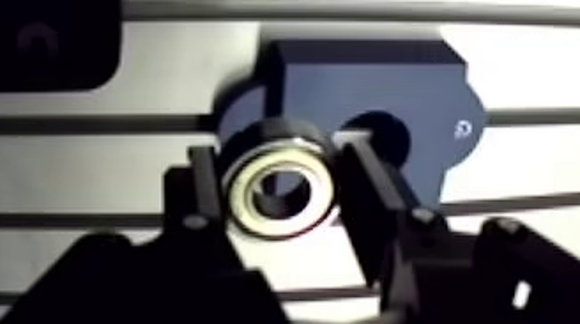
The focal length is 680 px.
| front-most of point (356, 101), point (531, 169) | Point (356, 101) |
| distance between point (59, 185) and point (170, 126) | 6 cm |
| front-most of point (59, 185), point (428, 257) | Point (428, 257) |
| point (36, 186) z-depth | 28 cm |
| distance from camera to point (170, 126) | 28 cm |
